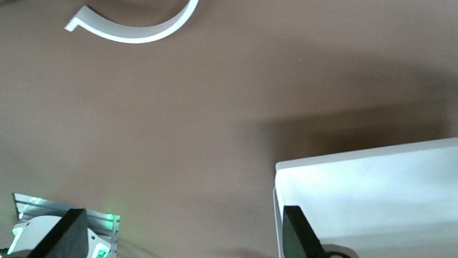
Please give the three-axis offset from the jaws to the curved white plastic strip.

left 12.3 cm, up 11.9 cm, forward 21.4 cm

